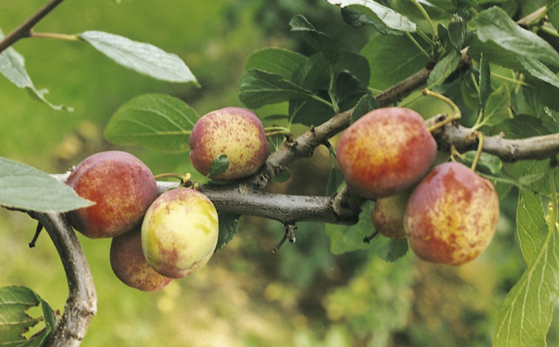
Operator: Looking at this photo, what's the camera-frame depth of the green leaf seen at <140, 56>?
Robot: Looks like 413 millimeters.
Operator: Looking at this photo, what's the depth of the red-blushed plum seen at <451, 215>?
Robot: Looks like 322 millimeters.
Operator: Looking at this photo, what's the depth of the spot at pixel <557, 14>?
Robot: Looks like 391 millimeters.
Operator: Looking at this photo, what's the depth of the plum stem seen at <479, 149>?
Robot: Looks like 335 millimeters.
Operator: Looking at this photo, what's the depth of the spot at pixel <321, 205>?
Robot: Looks like 389 millimeters.
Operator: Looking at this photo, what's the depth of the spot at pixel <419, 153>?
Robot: Looks like 328 millimeters.
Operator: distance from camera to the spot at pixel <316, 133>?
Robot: Estimated at 405 millimeters.
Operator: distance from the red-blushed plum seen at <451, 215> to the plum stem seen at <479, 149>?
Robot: It's about 33 millimeters.
